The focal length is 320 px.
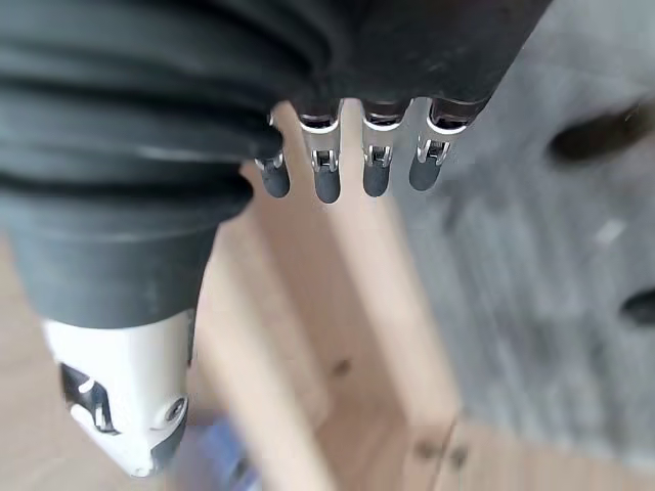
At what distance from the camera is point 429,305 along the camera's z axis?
28.80 inches

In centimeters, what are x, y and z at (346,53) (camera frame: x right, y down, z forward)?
(0.7, -3.9, 6.1)

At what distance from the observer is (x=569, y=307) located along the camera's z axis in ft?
1.914

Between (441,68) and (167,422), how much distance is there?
0.097 m

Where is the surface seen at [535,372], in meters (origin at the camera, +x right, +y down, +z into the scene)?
(0.457, 0.229, 0.657)

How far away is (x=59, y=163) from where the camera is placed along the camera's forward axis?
45 mm

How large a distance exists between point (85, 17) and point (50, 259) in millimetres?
34

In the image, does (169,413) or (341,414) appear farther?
(341,414)

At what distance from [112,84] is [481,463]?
29.64 inches

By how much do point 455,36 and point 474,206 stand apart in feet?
2.055

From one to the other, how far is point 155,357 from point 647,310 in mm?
740

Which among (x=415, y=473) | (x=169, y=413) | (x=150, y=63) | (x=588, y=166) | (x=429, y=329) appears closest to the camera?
(x=150, y=63)

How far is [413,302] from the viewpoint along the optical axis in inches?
26.88

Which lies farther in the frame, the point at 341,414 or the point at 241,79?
the point at 341,414

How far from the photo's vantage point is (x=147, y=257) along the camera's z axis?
0.172 feet

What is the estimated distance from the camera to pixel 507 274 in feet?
2.046

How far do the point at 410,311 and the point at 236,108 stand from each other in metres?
0.695

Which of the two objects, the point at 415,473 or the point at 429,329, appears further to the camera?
the point at 429,329

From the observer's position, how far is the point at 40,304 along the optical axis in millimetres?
54

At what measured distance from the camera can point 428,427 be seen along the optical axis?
0.680 meters

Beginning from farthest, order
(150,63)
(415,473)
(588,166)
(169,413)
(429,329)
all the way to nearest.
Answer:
1. (429,329)
2. (415,473)
3. (588,166)
4. (169,413)
5. (150,63)

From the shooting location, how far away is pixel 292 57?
5.2cm

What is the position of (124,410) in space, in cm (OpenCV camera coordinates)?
(-3.7, 3.0, 6.3)
